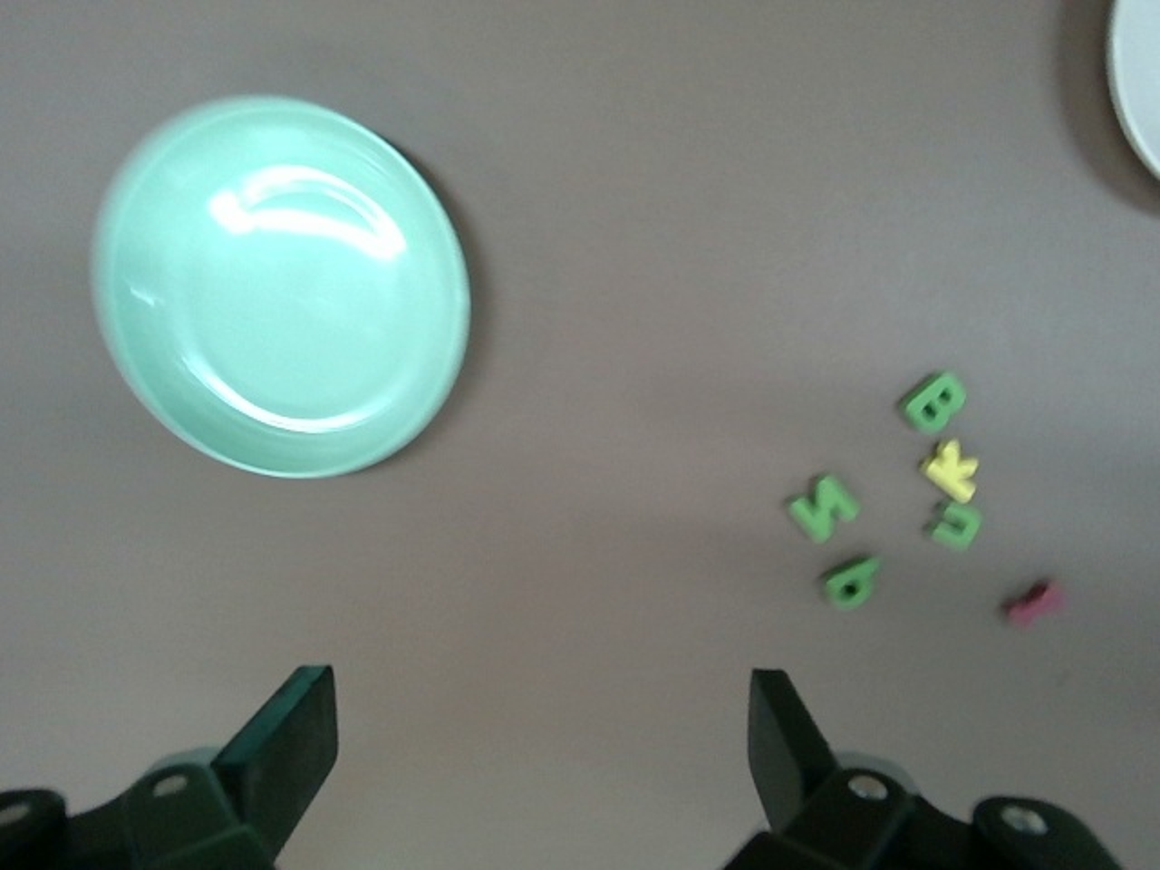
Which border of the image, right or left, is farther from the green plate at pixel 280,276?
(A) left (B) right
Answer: B
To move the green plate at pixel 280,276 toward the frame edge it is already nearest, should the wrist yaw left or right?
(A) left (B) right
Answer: B
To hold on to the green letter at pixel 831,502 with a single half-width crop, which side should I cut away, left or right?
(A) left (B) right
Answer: A
